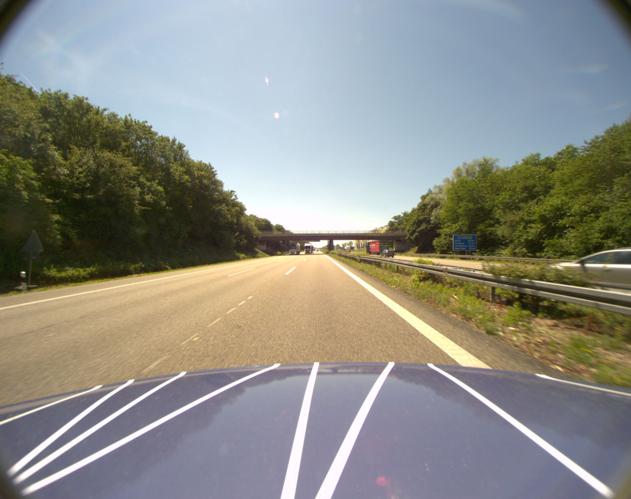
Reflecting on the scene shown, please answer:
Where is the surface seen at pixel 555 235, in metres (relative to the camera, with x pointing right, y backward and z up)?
(27.40, -25.38, 1.92)

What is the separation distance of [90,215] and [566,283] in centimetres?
2713

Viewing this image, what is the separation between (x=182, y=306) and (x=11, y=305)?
6643 mm

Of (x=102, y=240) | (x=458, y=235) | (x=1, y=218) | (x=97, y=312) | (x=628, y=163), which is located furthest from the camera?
(x=458, y=235)

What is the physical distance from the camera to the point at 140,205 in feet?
72.9

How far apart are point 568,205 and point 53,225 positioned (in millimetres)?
46276

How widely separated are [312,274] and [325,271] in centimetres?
185

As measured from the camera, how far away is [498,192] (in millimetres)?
37346

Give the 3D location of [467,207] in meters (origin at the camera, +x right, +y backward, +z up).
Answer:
(27.86, -40.86, 8.14)

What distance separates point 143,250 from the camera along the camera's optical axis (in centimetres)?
2101

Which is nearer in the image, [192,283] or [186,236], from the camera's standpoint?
[192,283]

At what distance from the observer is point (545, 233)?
26152 mm

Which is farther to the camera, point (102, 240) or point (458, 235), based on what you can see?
point (458, 235)

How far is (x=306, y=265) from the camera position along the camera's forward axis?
2239 centimetres

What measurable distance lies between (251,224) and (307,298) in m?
50.2

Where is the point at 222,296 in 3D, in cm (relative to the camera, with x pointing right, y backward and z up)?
(-346, -818, -165)

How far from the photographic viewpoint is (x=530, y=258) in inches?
1111

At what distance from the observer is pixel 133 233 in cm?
1990

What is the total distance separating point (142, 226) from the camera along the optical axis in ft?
67.2

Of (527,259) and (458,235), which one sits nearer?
(527,259)

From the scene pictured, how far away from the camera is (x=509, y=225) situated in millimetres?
32272

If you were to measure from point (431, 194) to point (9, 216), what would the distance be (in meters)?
72.1

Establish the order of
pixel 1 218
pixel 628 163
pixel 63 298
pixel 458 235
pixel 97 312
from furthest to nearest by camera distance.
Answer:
pixel 458 235 > pixel 628 163 > pixel 1 218 > pixel 63 298 > pixel 97 312
